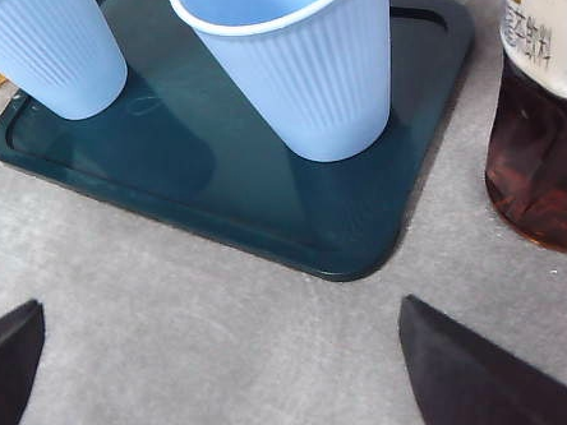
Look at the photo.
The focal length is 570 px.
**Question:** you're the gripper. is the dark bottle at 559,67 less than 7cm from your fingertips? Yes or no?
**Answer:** No.

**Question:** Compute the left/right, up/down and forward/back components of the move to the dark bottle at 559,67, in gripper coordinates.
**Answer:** Right 8.4cm / up 4.6cm / forward 4.0cm.

